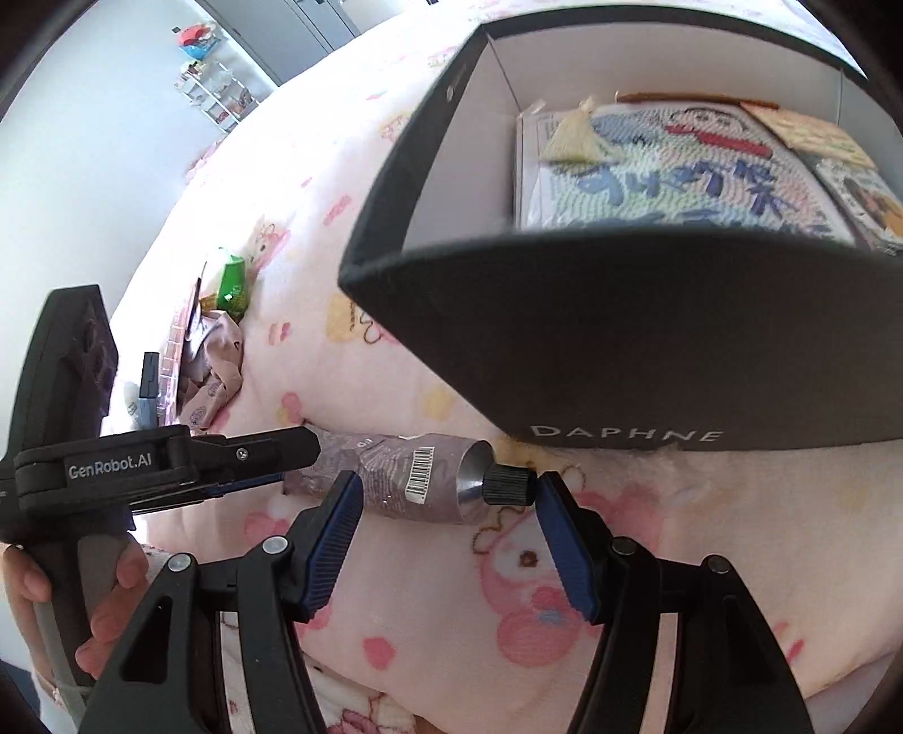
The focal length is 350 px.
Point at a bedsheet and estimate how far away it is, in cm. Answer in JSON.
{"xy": [299, 146], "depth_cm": 34.3}
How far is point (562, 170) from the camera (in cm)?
13.4
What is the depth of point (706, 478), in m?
0.10
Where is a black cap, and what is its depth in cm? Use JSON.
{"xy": [506, 485], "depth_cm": 11.1}
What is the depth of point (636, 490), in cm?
11.5
